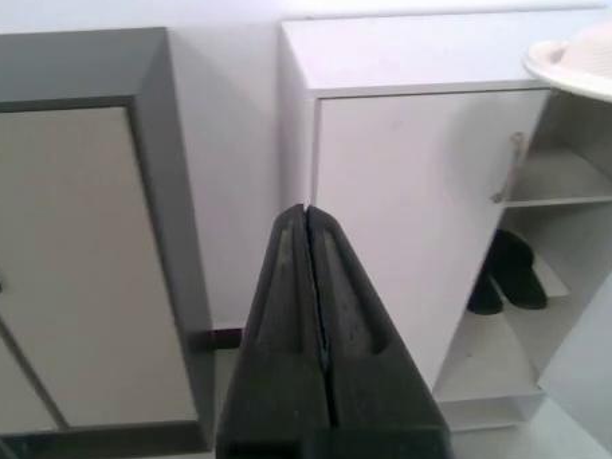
Operator: How much farther into the scene does the spot at pixel (216,281) lie than the handle @ (514,169) in centimetres?
Robot: 41.1 cm
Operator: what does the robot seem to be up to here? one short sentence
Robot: It seems to be approaching a cabinet, possibly to work its door or reach the items on it.
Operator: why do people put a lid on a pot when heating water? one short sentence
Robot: A lid traps heat and steam, so the water boils faster.
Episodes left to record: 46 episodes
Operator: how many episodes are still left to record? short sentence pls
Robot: There are 46 episodes left to record.
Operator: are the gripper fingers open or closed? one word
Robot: Closed
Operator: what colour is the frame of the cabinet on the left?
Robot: Dark grey
